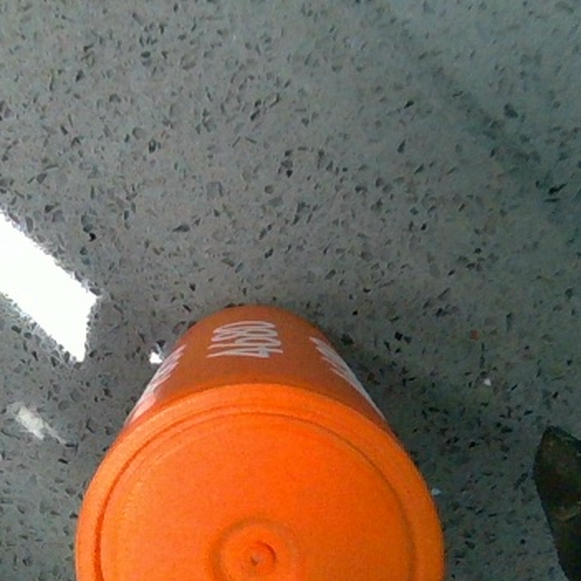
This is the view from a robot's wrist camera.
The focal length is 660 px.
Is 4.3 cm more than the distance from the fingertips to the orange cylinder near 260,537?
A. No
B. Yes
B
